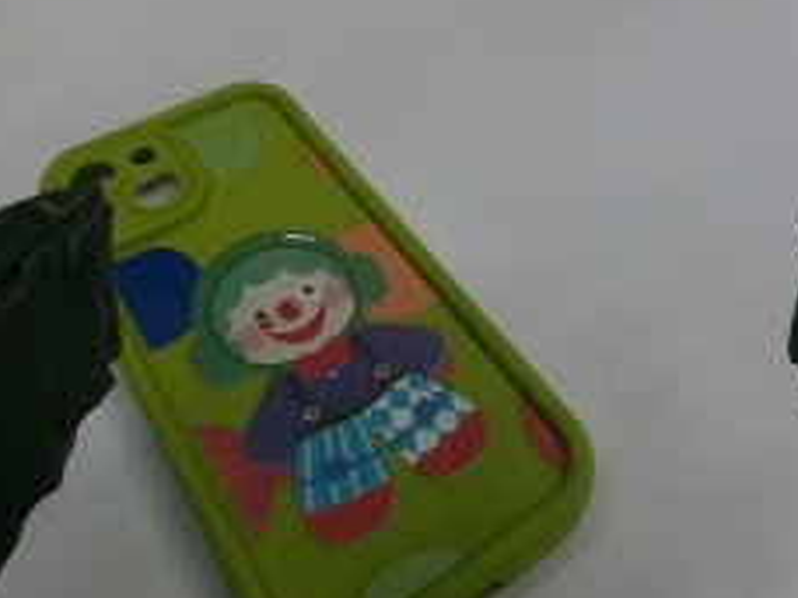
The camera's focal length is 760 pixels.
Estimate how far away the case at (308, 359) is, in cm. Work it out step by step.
Actual size ≈ 7.3 cm
Opposite edges: (158, 436), (452, 287)
Size in the image = √((452 − 158)² + (436 − 287)²) = 330 px
Distance = focal length × actual size ÷ size in the image = 760 × 7.3 ÷ 330 = 16.8 cm
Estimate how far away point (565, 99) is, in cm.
24.2
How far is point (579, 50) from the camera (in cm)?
25.9
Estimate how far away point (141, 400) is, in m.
0.164
